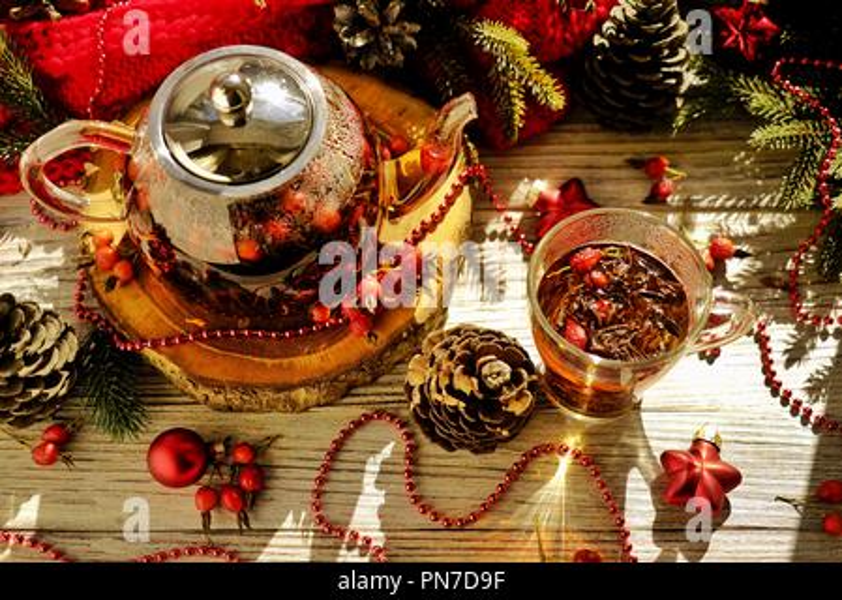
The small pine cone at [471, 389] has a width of 6.2 centimeters.
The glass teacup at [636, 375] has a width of 8.9 centimeters.
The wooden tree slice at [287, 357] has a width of 18.4 centimeters.
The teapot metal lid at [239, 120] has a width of 7.8 centimeters.
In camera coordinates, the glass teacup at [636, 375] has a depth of 68.5 centimeters.
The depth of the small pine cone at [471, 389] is 68.6 centimeters.
